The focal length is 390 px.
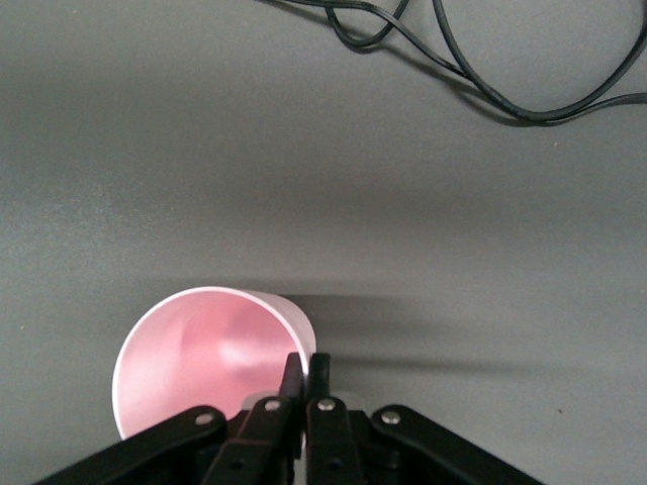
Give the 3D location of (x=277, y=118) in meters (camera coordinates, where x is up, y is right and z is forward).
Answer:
(0.074, -0.029, 0.232)

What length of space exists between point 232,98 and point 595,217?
223 millimetres

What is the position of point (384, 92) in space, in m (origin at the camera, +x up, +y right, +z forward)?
(0.089, 0.034, 0.229)

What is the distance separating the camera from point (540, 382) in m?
0.221

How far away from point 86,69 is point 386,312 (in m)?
0.235

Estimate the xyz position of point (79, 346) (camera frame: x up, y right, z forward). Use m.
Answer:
(-0.062, -0.151, 0.237)

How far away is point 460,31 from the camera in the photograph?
228mm

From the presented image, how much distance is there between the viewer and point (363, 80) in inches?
9.05

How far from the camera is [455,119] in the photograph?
22.7 cm

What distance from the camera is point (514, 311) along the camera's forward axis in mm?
223

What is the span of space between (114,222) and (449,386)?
0.221 m

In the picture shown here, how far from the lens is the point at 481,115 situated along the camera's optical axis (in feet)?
0.741

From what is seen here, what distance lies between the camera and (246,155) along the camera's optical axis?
0.232 m

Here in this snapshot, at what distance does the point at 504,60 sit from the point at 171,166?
20.6 centimetres

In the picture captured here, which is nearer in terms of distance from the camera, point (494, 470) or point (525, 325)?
point (494, 470)

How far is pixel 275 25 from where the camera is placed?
0.764 ft

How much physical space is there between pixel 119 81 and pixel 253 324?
169 mm

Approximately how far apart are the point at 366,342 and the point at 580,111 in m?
0.181

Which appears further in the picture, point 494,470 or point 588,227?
point 588,227

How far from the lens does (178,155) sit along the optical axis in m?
0.235

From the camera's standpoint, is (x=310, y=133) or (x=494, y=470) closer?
(x=494, y=470)
